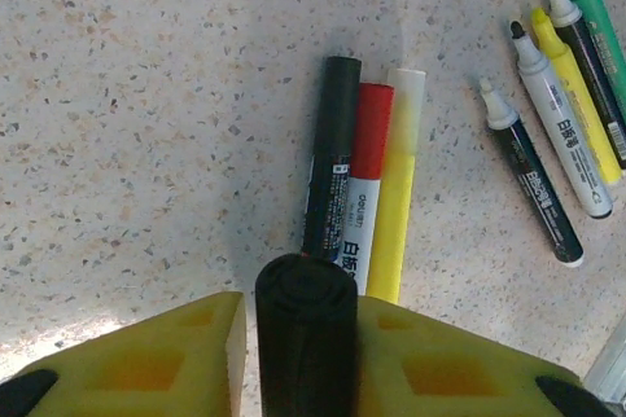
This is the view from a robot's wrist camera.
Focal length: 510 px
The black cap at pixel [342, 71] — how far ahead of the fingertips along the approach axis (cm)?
11.5 centimetres
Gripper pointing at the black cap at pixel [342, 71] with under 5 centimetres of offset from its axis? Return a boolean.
True
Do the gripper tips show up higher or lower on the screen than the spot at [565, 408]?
Higher
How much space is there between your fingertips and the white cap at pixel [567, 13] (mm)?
222 millimetres
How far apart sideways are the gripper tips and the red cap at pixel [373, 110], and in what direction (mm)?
Right 31 millimetres
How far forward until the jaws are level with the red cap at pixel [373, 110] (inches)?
4.6 inches
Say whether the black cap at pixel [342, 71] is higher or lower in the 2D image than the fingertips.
Higher
